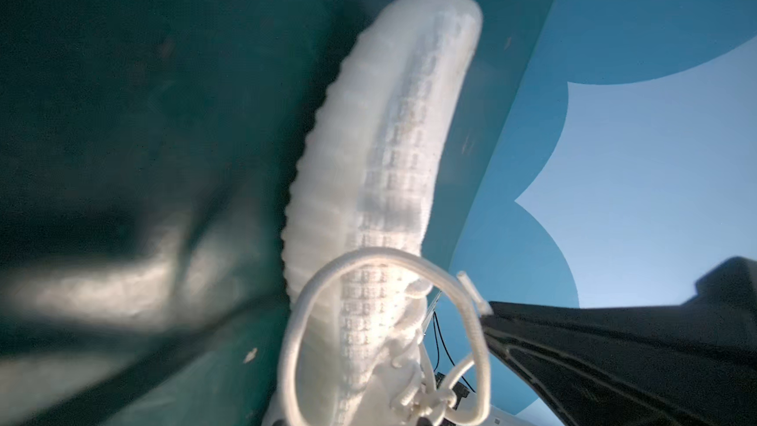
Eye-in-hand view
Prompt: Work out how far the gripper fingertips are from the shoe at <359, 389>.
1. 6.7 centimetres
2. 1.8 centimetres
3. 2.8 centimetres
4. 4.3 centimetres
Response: 3. 2.8 centimetres

